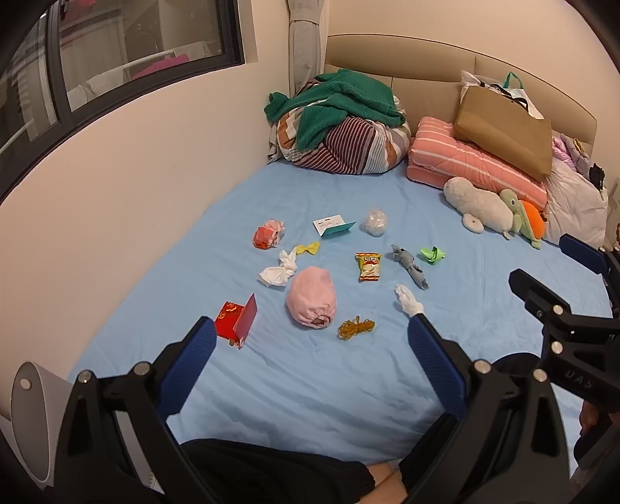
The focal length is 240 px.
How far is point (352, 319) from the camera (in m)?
0.477
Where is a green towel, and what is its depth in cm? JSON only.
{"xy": [315, 124], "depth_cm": 80.8}
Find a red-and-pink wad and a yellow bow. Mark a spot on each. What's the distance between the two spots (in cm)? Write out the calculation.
Red-and-pink wad: pixel (267, 234), depth ≈ 63.2 cm
Yellow bow: pixel (307, 248), depth ≈ 63.0 cm
Gap in the image plane ≈ 11.3 cm
Depth gap = 63.2 - 63.0 = 0.2 cm
Distance = √(gap in the image plane² + depth gap²) = √(11.3² + 0.2²) = 11.3 cm
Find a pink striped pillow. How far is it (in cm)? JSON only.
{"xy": [472, 166], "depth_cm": 66.1}
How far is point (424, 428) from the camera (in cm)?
30.0
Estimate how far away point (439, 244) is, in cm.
59.7
